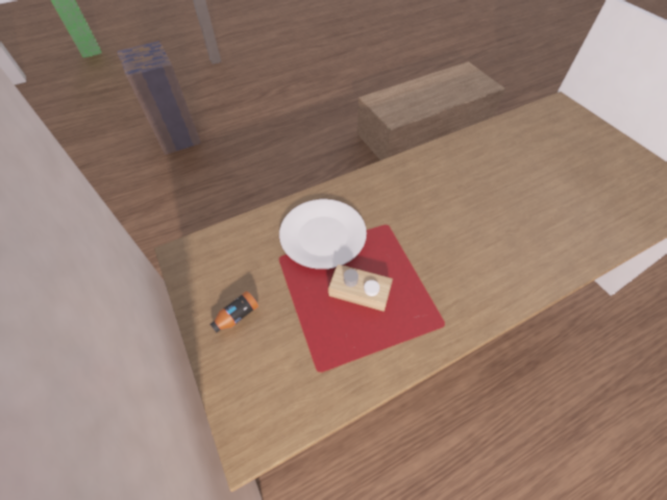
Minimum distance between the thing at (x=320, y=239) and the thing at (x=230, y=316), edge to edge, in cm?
16.0

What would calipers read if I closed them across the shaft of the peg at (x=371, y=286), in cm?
3.9

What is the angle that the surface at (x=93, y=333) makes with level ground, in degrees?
90

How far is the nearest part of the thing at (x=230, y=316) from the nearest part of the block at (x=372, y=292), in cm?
19.1

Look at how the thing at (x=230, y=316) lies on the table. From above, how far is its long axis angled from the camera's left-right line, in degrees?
43

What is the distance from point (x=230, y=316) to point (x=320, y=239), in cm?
35.2

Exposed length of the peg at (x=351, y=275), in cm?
2.6

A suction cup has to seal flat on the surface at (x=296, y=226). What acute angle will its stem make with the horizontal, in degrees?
73

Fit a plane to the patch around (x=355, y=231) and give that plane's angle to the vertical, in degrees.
70

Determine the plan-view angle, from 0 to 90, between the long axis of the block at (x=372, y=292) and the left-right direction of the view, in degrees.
18

